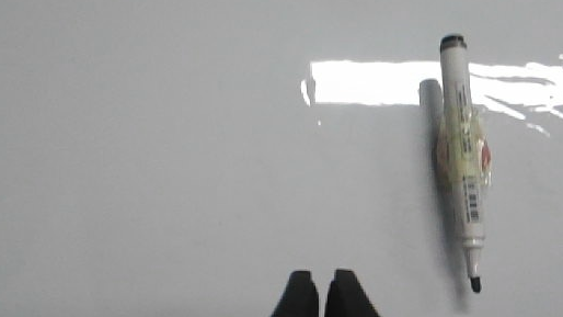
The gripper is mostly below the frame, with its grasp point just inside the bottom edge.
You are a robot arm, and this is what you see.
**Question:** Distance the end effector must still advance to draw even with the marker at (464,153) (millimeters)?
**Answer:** 173 mm.

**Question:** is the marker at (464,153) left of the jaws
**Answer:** No.

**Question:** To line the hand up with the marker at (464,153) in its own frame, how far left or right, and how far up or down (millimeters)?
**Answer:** Right by 79 mm, then down by 28 mm.

